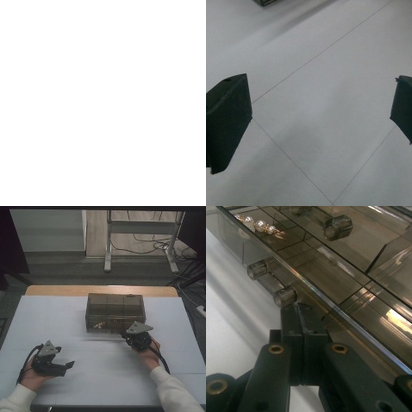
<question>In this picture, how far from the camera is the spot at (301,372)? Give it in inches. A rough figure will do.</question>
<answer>3 inches</answer>
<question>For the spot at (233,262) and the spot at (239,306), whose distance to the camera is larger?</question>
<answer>the spot at (233,262)</answer>
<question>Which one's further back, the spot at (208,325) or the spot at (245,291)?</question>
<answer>the spot at (245,291)</answer>
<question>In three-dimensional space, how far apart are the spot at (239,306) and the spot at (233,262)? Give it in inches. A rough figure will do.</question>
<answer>2 inches</answer>
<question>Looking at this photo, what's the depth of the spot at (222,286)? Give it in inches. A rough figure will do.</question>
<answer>6 inches</answer>
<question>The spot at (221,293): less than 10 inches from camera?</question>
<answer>yes</answer>
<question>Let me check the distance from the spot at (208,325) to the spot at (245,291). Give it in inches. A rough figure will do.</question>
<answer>2 inches</answer>
